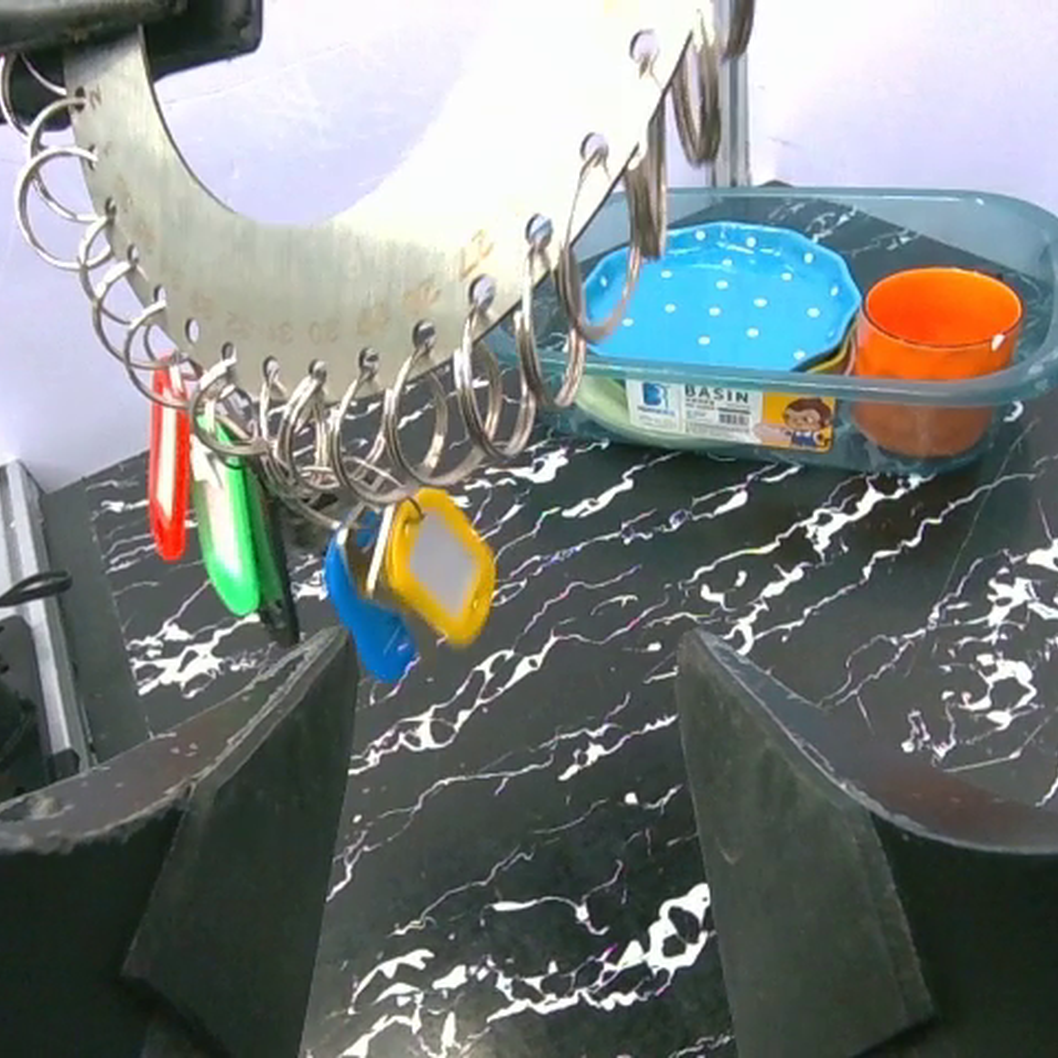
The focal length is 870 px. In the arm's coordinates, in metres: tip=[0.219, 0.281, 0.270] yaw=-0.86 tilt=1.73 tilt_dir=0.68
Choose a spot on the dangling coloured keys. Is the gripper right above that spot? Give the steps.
Dangling coloured keys: at (232, 527)
Going straight down, the gripper lands at: (514, 650)
Gap right in the image ≈ -0.060 m
Gap up in the image ≈ 0.041 m
Image right, in the arm's axes = (cos(yaw), sin(yaw)) = (cos(-0.86), sin(-0.86)) = (0.652, -0.758)
Image up, in the arm's axes = (-sin(yaw), cos(yaw)) = (0.758, 0.652)
Move = gap right × image right + gap up × image up = -0.060 × (0.652, -0.758) + 0.041 × (0.758, 0.652) = (-0.008, 0.072) m
Goal = tip + move = (0.219, 0.281) + (-0.008, 0.072) = (0.211, 0.353) m
Distance to move = √((-0.008)² + 0.072²) = 0.072 m
Lined up (within 0.02 m)? 0.072 ≥ 0.02, so no
